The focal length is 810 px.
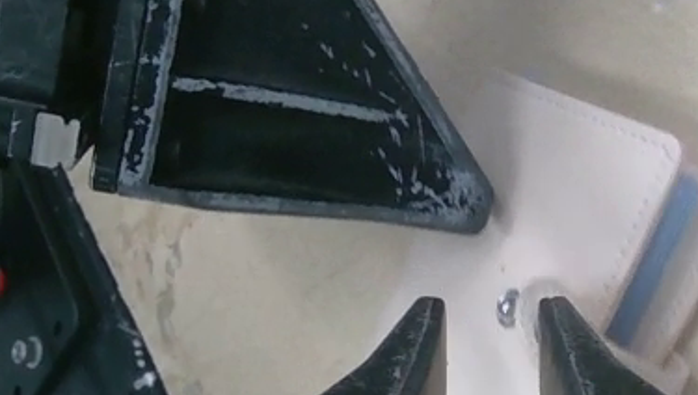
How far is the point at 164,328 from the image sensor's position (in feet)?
1.074

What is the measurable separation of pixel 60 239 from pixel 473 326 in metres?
0.236

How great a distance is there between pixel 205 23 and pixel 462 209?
6.9cm

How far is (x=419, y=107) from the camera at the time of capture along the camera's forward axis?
0.180 metres

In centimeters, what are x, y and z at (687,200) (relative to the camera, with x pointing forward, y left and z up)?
(18.1, -8.0, 0.0)

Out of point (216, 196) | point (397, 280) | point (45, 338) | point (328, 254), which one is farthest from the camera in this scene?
point (45, 338)

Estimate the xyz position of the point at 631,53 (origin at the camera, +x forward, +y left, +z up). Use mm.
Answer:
(200, -73, 37)

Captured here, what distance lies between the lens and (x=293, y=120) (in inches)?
6.91

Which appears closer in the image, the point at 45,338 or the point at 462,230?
the point at 462,230

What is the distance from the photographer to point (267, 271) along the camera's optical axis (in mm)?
290

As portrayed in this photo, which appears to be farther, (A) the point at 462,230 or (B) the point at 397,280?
(B) the point at 397,280

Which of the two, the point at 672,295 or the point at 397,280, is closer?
the point at 672,295

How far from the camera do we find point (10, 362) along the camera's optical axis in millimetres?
381

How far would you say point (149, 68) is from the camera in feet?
0.511

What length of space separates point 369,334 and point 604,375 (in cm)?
15.7

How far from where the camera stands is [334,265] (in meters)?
0.266

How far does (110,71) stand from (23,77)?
0.014 meters

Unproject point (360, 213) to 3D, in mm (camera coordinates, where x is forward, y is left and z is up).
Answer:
(183, -3, -4)

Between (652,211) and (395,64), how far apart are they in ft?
0.209

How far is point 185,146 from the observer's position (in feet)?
0.560

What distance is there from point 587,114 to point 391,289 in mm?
90

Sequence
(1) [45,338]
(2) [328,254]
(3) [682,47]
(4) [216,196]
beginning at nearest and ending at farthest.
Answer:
(4) [216,196]
(3) [682,47]
(2) [328,254]
(1) [45,338]

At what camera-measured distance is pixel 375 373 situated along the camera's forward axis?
10.4 centimetres
